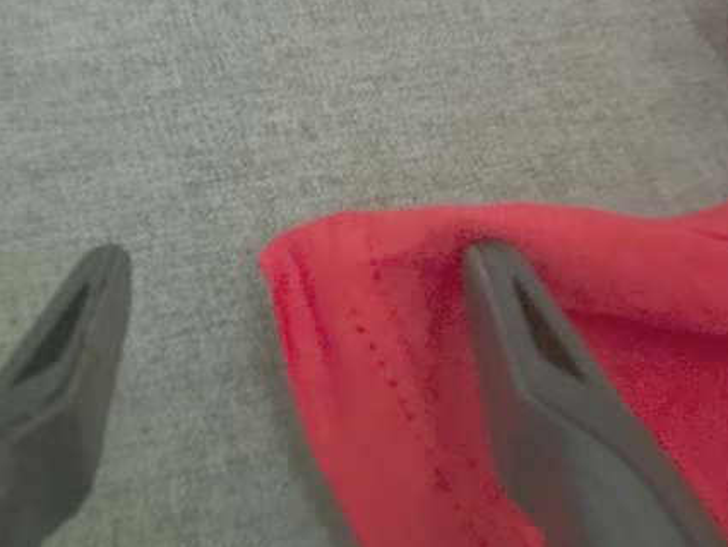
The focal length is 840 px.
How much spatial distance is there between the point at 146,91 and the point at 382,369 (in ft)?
0.175

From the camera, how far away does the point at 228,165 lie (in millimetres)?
117

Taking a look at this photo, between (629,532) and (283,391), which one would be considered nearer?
(629,532)

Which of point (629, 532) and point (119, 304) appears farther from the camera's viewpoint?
point (119, 304)

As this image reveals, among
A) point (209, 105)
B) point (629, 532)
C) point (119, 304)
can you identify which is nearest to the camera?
point (629, 532)

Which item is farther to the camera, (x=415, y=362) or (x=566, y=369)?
(x=415, y=362)

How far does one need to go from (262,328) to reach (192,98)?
1.46 inches

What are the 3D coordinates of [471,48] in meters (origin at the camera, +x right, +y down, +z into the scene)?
(0.017, -0.036, 0.133)

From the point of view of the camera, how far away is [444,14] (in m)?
0.135

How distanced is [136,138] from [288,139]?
0.022 meters

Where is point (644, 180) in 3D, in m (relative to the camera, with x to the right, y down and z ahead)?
(0.043, -0.014, 0.129)

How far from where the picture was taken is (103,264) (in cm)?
9.7

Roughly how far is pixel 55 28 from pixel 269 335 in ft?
0.191

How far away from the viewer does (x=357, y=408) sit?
0.106 metres

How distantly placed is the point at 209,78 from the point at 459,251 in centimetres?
4.6

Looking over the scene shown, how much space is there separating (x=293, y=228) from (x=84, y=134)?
0.033 meters

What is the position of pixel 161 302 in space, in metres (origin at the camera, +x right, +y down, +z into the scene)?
(-0.026, 0.004, 0.107)

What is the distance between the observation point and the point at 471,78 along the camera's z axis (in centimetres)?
13.1

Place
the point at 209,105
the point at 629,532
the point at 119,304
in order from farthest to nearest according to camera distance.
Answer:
the point at 209,105
the point at 119,304
the point at 629,532

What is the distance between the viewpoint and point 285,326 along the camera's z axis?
0.356 feet

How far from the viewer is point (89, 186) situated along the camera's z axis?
0.112 meters

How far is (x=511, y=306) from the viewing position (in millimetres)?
94

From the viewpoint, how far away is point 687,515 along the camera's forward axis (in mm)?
71
